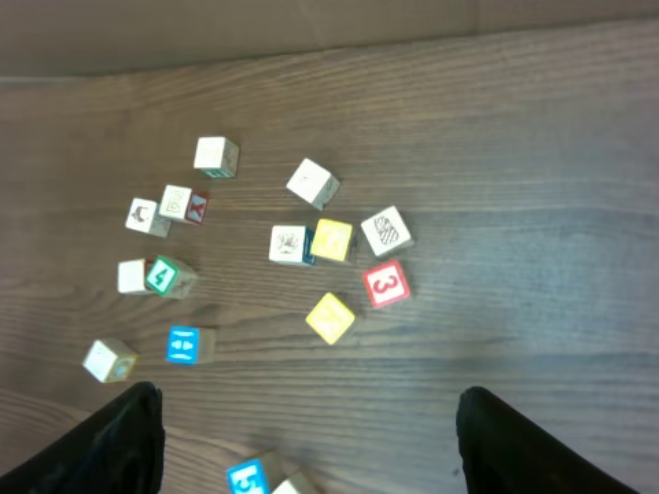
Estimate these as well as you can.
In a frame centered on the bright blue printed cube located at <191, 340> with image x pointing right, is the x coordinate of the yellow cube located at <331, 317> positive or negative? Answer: positive
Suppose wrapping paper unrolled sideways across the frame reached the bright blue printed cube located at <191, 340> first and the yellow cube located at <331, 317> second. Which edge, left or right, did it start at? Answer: left
